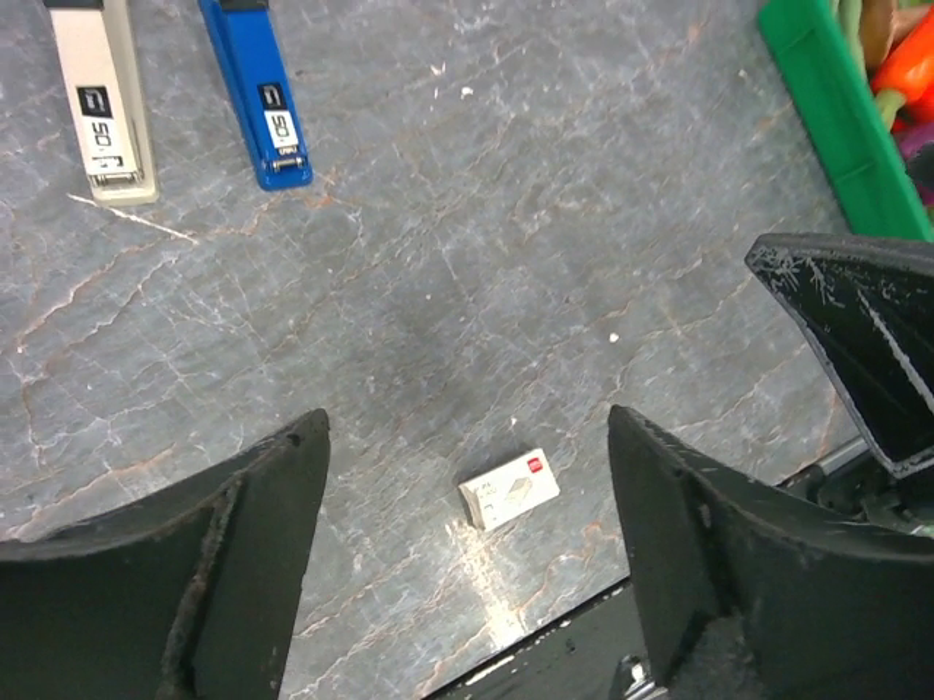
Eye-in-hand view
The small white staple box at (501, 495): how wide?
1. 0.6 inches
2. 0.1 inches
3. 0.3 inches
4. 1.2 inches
4
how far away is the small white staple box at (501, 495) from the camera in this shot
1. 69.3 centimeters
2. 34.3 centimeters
2
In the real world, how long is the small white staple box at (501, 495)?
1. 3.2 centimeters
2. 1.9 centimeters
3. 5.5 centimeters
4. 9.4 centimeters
3
